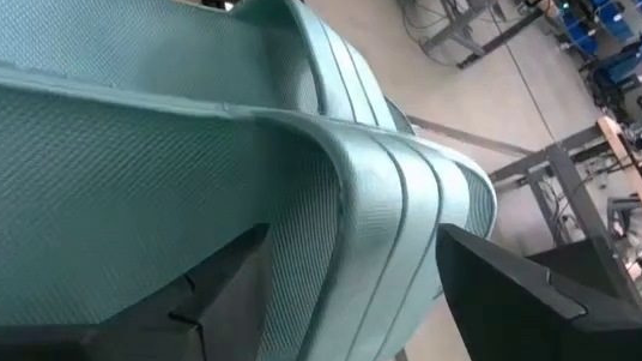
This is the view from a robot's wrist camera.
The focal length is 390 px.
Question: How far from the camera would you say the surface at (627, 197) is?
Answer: 231.3 cm or so.

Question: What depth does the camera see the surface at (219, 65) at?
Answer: Its depth is about 19.2 cm.

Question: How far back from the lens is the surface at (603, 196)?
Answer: Roughly 240.4 cm from the viewpoint.

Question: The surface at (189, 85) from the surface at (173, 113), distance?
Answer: It's about 9.1 cm.

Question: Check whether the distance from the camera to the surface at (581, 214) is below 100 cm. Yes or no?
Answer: no

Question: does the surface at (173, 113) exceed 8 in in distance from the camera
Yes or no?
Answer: no

